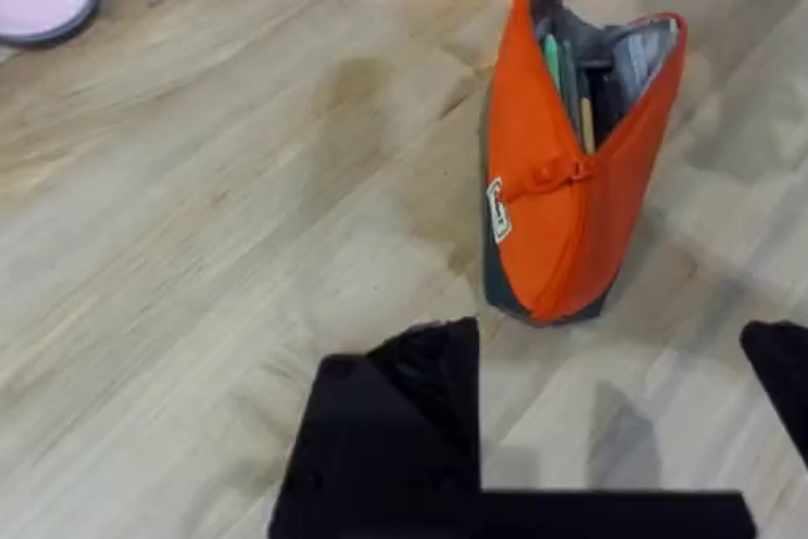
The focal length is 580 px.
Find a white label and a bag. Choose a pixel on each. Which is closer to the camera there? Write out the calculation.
White label: at (497, 211), depth ≈ 35.7 cm
Bag: at (565, 192), depth ≈ 31.5 cm
Compare the depths: 31.5 < 35.7
Closer: bag
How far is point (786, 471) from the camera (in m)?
0.370
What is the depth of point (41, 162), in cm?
36.3
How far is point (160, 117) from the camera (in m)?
0.386
